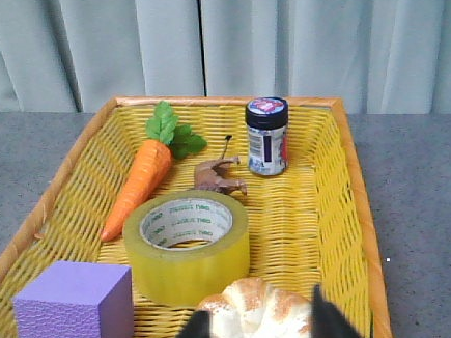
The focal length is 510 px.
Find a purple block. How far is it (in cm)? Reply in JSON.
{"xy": [72, 310], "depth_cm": 33.2}
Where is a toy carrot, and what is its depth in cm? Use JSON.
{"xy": [142, 180], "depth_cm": 54.1}
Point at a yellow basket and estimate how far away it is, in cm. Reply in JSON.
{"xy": [357, 206], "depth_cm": 44.3}
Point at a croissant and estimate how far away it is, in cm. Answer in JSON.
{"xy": [256, 320], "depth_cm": 35.8}
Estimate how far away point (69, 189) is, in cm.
49.0
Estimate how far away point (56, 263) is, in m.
0.366
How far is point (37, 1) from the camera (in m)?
0.669
